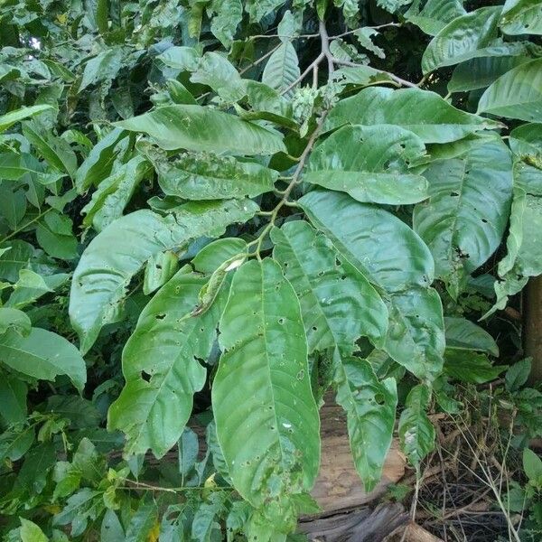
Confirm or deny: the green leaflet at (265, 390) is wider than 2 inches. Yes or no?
Yes
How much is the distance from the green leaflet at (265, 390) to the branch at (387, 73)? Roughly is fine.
17 inches
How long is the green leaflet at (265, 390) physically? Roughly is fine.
9 inches
